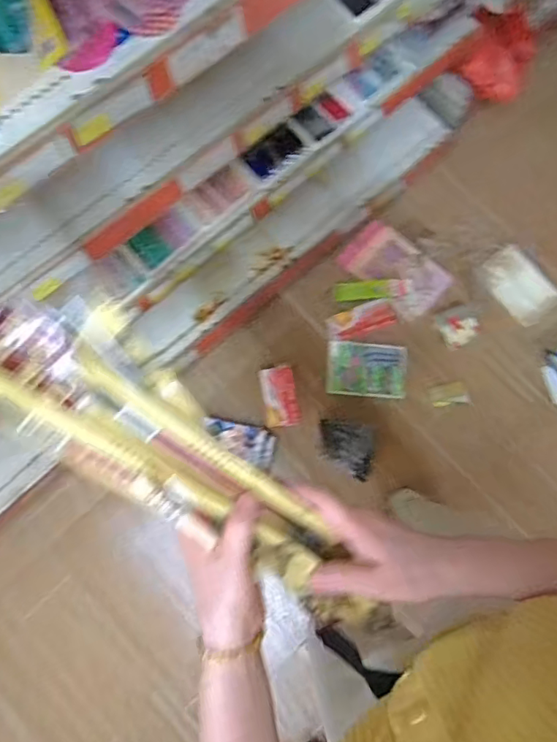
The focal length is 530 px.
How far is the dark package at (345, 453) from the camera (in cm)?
137.5
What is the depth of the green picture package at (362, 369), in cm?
140.2
